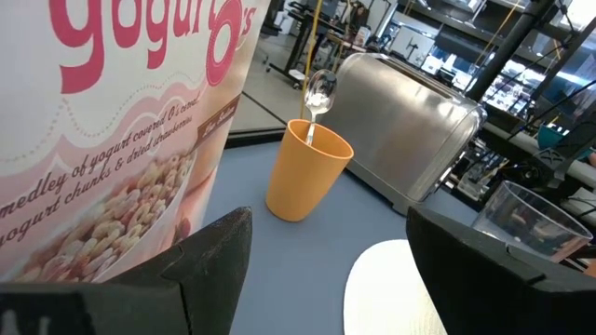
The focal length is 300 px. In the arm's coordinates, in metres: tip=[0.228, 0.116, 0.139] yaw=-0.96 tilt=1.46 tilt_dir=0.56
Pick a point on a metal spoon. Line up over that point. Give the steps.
Metal spoon: pixel (318, 88)
Where the gripper would land: below the image
Offset right in the image ≈ 0.014 m
Offset up in the image ≈ 0.273 m
Image right, in the arm's axes = (cos(yaw), sin(yaw)) = (cos(-0.96), sin(-0.96)) = (0.574, -0.819)
Image up, in the arm's axes = (-sin(yaw), cos(yaw)) = (0.819, 0.574)
Move = offset right * image right + offset up * image up = 0.014 * (0.574, -0.819) + 0.273 * (0.819, 0.574) = (0.232, 0.145) m
New position = tip + move = (0.228, 0.116) + (0.232, 0.145) = (0.460, 0.261) m
Length of the move = sqrt(0.232^2 + 0.145^2) = 0.274 m
Lined up before moving (within 0.02 m)? 0.274 >= 0.02, so no
